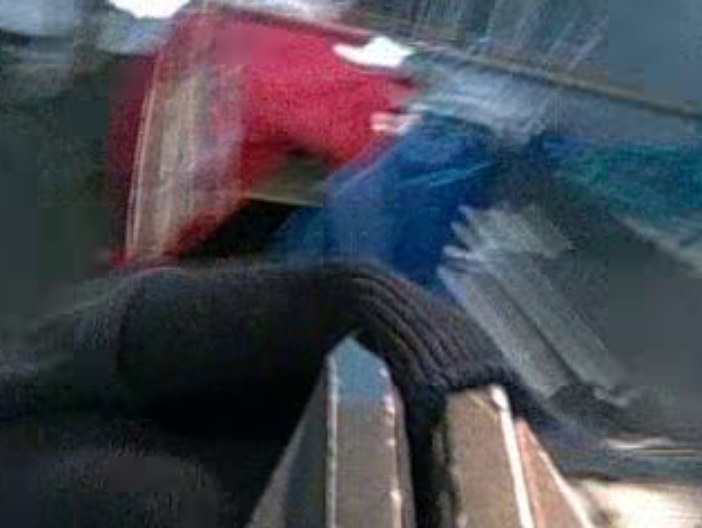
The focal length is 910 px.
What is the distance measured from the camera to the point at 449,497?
0.251ft

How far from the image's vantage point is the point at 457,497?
2.97 inches

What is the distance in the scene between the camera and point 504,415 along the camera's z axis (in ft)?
0.261

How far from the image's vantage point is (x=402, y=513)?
0.253 feet

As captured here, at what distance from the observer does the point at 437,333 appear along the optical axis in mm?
101

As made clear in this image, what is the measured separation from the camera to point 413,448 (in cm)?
8.6

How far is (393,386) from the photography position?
0.288ft

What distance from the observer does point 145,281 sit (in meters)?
0.143
